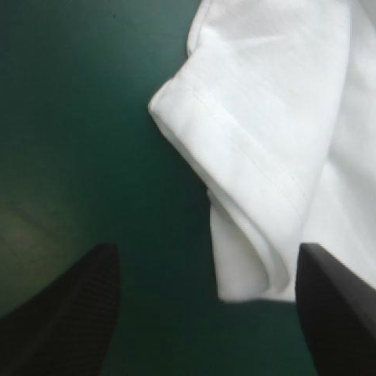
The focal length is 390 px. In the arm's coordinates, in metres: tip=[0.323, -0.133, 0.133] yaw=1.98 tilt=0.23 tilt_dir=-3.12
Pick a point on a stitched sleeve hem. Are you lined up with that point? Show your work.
Stitched sleeve hem: at (233, 167)
Spot straight below the gripper: (200, 225)
Offset right in the picture ≈ 0.013 m
Offset up in the picture ≈ 0.026 m
Picture right, in the arm's axes = (cos(yaw), sin(yaw)) = (cos(1.98), sin(1.98)) = (-0.398, 0.917)
Picture up, in the arm's axes = (-sin(yaw), cos(yaw)) = (-0.917, -0.398)
Move = offset right × picture right + offset up × picture up = 0.013 × (-0.398, 0.917) + 0.026 × (-0.917, -0.398) = (-0.029, 0.002) m
Target = tip + move = (0.323, -0.133) + (-0.029, 0.002) = (0.294, -0.131) m
Distance to move = √((-0.029)² + 0.002²) = 0.029 m
Lined up (within 0.02 m)? 0.029 ≥ 0.02, so no
